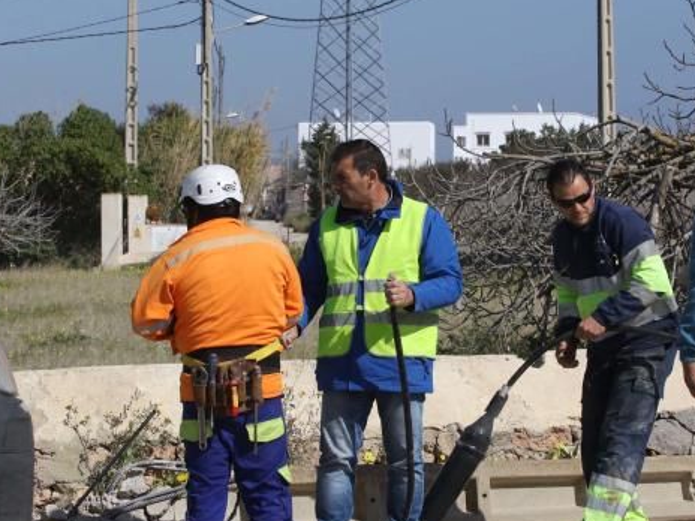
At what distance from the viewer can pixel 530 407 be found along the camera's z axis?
35.0 feet

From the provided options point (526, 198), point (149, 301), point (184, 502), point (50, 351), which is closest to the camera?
point (149, 301)

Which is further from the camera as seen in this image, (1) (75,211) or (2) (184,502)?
(1) (75,211)

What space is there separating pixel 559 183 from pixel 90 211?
4234 centimetres

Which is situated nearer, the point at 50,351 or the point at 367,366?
the point at 367,366

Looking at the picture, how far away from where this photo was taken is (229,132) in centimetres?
5261

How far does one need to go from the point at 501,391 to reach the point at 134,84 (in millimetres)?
37827

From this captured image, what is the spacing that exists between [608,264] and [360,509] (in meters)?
1.93

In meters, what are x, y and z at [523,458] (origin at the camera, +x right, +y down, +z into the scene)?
(1.05, 1.19, 10.33)

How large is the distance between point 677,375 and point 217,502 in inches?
177

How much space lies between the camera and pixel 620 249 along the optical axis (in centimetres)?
843

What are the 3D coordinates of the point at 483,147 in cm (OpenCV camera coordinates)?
(136, -113, 1733)

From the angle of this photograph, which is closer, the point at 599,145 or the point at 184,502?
the point at 184,502

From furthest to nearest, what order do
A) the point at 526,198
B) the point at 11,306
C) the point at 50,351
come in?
the point at 11,306 > the point at 50,351 > the point at 526,198

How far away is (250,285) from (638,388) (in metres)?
2.19

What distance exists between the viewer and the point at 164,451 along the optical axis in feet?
32.7

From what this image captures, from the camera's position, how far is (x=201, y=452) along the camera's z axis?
7.24 meters

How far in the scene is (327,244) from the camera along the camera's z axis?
8192 millimetres

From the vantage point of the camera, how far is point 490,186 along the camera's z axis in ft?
50.5

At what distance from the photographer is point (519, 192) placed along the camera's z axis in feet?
50.1

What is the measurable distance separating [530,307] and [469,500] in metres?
5.88

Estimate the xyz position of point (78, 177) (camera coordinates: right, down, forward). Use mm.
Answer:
(-7678, -2375, 50047)

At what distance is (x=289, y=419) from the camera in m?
10.3
